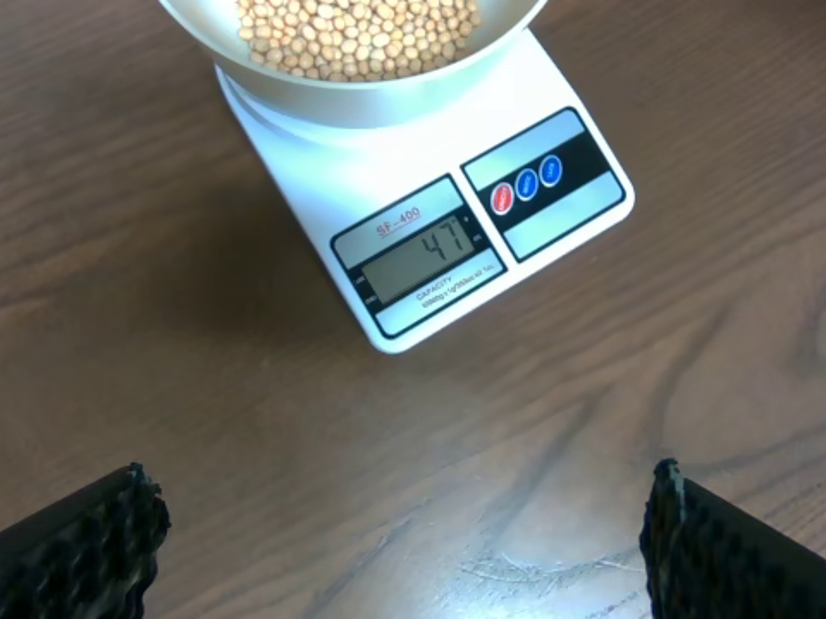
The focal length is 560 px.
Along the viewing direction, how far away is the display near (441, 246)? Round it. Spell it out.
Eleven inches.

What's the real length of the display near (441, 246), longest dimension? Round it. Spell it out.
Two inches.

